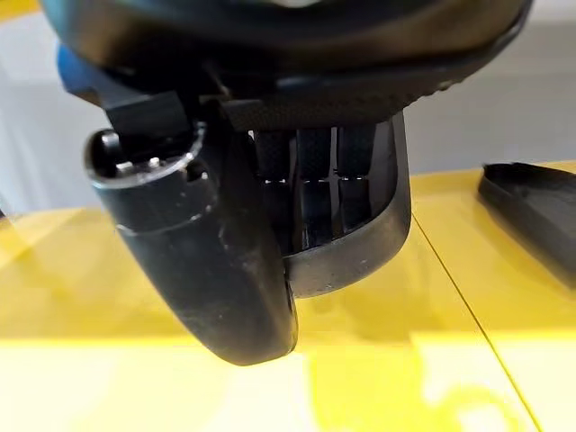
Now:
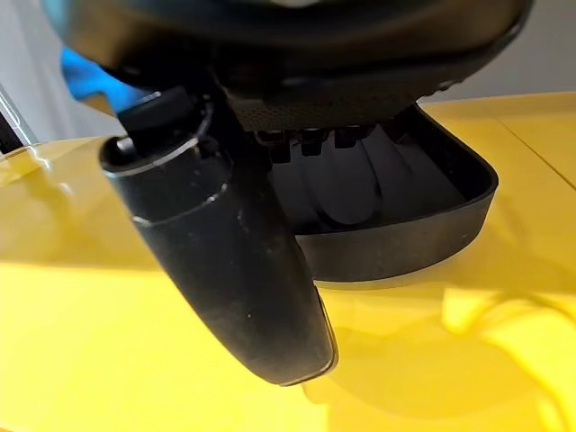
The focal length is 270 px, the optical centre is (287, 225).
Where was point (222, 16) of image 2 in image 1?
on the gripper
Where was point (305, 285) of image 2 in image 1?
on the gripper
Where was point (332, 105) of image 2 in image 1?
on the gripper
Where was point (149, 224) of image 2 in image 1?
on the gripper
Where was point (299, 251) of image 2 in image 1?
on the gripper
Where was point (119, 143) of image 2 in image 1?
on the gripper
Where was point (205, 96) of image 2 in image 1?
on the gripper
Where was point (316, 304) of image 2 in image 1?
on the gripper
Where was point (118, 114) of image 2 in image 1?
on the gripper
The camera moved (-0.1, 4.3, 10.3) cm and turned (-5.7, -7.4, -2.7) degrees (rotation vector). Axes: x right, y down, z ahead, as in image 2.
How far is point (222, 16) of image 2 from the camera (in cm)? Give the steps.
Same point in image 1: it moves with the camera, so can't triangulate
Estimated depth ≈ 4.2 cm
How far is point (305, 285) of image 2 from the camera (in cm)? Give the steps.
Same point in image 1: it moves with the camera, so can't triangulate
Estimated depth ≈ 7.5 cm
